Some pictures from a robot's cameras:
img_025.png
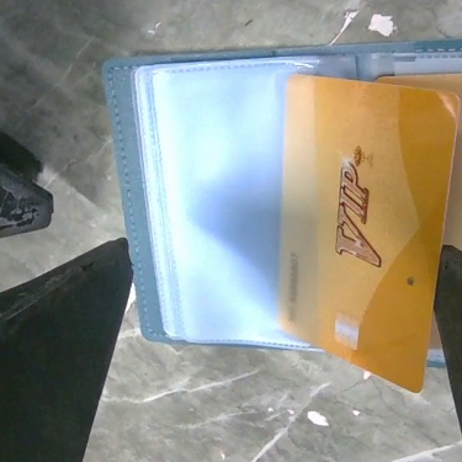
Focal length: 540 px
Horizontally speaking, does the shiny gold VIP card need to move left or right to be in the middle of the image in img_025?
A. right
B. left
B.
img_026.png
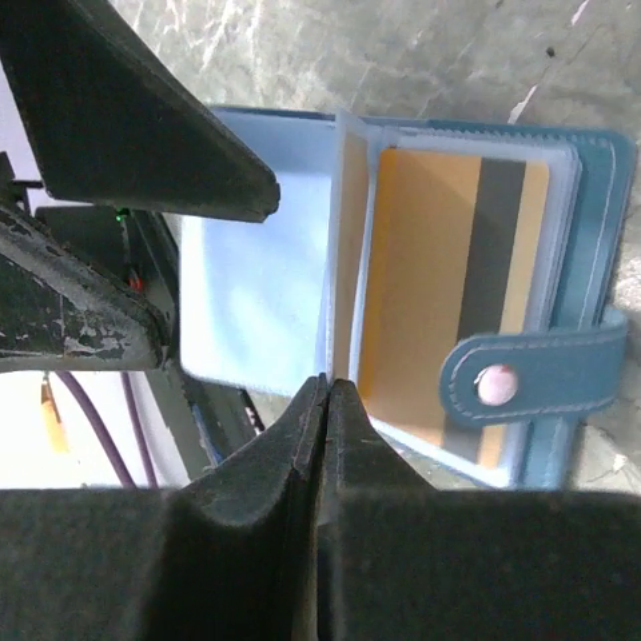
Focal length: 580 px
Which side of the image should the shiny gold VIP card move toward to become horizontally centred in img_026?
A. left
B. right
A.
